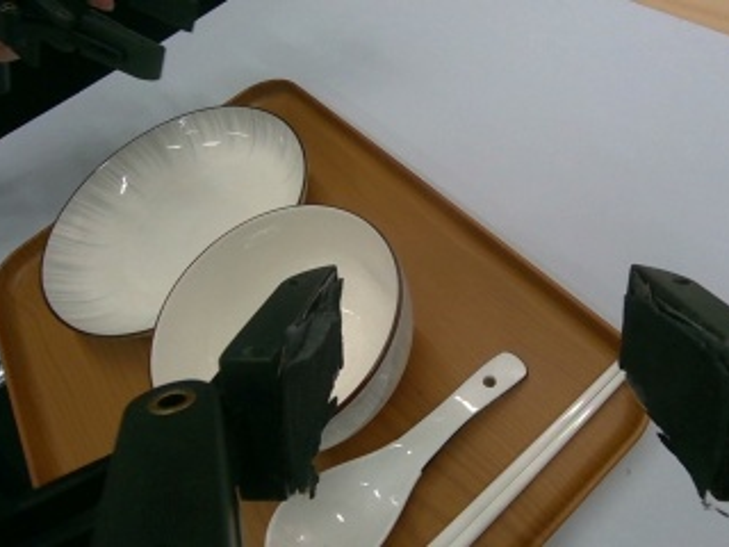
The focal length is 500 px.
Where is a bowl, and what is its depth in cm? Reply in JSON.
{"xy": [208, 169], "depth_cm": 35.8}
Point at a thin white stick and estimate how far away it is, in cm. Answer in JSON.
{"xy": [504, 488], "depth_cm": 21.0}
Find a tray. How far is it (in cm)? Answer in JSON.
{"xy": [493, 308], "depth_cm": 26.0}
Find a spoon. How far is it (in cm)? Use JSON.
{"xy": [349, 516], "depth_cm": 20.9}
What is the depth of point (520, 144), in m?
0.321
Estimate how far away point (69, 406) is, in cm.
28.6
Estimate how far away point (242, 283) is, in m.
0.241
